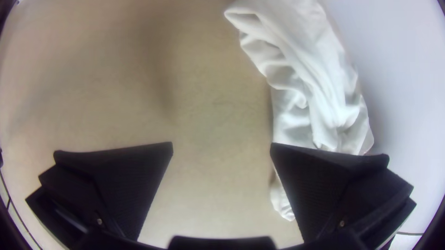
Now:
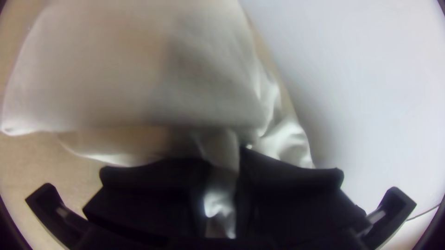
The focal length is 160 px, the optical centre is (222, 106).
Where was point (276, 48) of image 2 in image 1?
[351, 48]
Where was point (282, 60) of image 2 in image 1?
[356, 58]
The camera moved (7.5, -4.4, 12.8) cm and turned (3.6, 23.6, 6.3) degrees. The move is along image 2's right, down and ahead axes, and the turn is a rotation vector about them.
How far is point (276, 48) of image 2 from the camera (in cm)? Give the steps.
Same point in image 1: (351, 48)
Lens distortion: too large to triangulate
Estimated depth ≈ 35.6 cm
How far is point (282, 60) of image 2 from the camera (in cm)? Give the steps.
Same point in image 1: (356, 58)
Lens distortion: too large to triangulate
Estimated depth ≈ 36.0 cm
